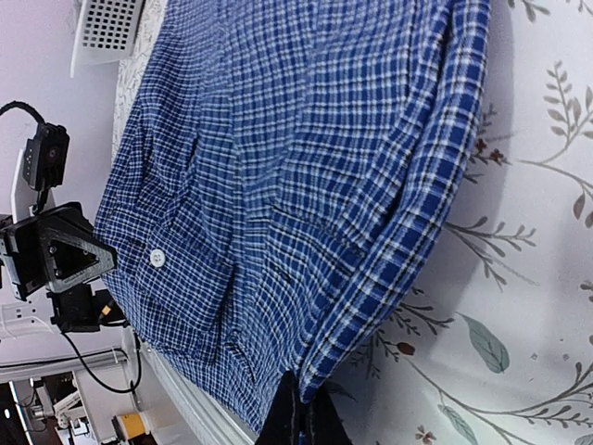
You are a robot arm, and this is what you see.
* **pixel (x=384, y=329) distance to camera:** 12.5 cm
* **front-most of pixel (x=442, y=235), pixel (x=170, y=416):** Pixel (x=442, y=235)
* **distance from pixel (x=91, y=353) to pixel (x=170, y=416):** 39.9 cm
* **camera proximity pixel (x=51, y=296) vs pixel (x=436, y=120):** Pixel (x=436, y=120)
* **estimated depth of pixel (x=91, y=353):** 66.6 cm
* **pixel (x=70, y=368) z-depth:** 60.8 cm
